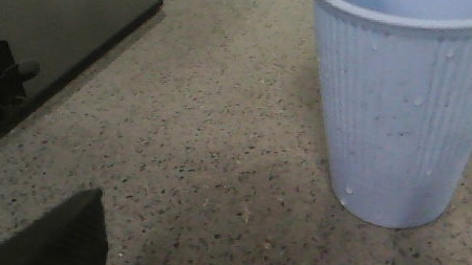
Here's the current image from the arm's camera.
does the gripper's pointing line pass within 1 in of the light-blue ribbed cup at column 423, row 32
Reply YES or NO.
NO

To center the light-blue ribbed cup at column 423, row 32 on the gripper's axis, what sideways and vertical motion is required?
1.4 in right, 1.3 in up

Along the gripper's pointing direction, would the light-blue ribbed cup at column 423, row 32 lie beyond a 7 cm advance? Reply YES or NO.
NO

